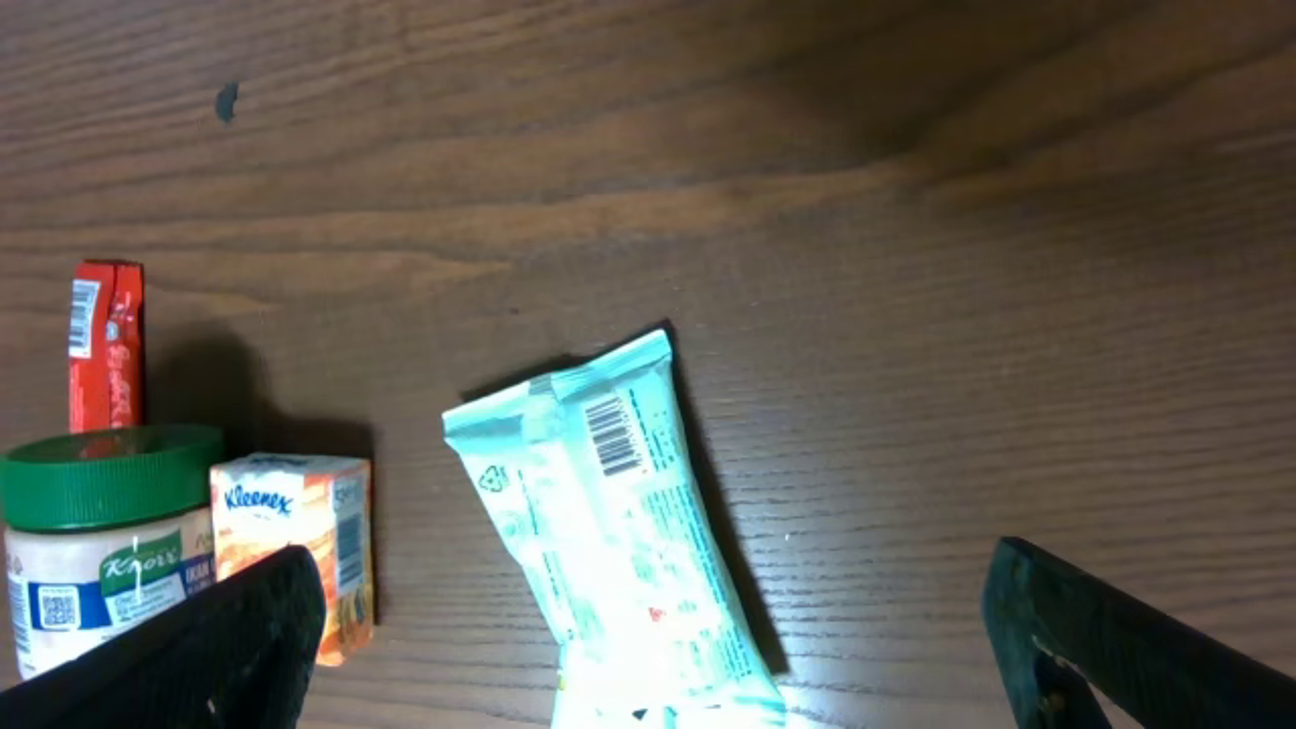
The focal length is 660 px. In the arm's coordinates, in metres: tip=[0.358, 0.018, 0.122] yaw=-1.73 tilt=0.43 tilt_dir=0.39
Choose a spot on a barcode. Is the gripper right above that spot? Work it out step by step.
Barcode: at (604, 414)
Where the gripper would land: (734, 441)
Error right in the image ≈ -0.040 m
Error up in the image ≈ 0.010 m
Image right, in the arm's axes = (cos(yaw), sin(yaw)) = (cos(-1.73), sin(-1.73)) = (-0.159, -0.987)
Image up, in the arm's axes = (-sin(yaw), cos(yaw)) = (0.987, -0.159)
Move = error right × image right + error up × image up = -0.040 × (-0.159, -0.987) + 0.010 × (0.987, -0.159) = (0.016, 0.038) m
Target = tip + move = (0.358, 0.018) + (0.016, 0.038) = (0.374, 0.056) m
Distance to move = √(0.016² + 0.038²) = 0.041 m
Lined up (within 0.02 m)? 0.041 ≥ 0.02, so no
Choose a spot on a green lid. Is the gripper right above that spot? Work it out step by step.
Green lid: at (102, 478)
Where the gripper would land: (734, 441)
Error right in the image ≈ -0.208 m
Error up in the image ≈ -0.014 m
Image right, in the arm's axes = (cos(yaw), sin(yaw)) = (cos(-1.73), sin(-1.73)) = (-0.159, -0.987)
Image up, in the arm's axes = (-sin(yaw), cos(yaw)) = (0.987, -0.159)
Move = error right × image right + error up × image up = -0.208 × (-0.159, -0.987) + (-0.014) × (0.987, -0.159) = (0.019, 0.208) m
Target = tip + move = (0.358, 0.018) + (0.019, 0.208) = (0.377, 0.226) m
Distance to move = √(0.019² + 0.208²) = 0.209 m
Lined up (within 0.02 m)? 0.209 ≥ 0.02, so no
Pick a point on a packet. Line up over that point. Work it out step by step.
Packet: at (106, 341)
Where the gripper would land: (734, 441)
Error right in the image ≈ -0.260 m
Error up in the image ≈ 0.031 m
Image right, in the arm's axes = (cos(yaw), sin(yaw)) = (cos(-1.73), sin(-1.73)) = (-0.159, -0.987)
Image up, in the arm's axes = (-sin(yaw), cos(yaw)) = (0.987, -0.159)
Move = error right × image right + error up × image up = -0.260 × (-0.159, -0.987) + 0.031 × (0.987, -0.159) = (0.072, 0.252) m
Target = tip + move = (0.358, 0.018) + (0.072, 0.252) = (0.430, 0.270) m
Distance to move = √(0.072² + 0.252²) = 0.262 m
Lined up to begin with (within 0.02 m)? 0.262 ≥ 0.02, so no
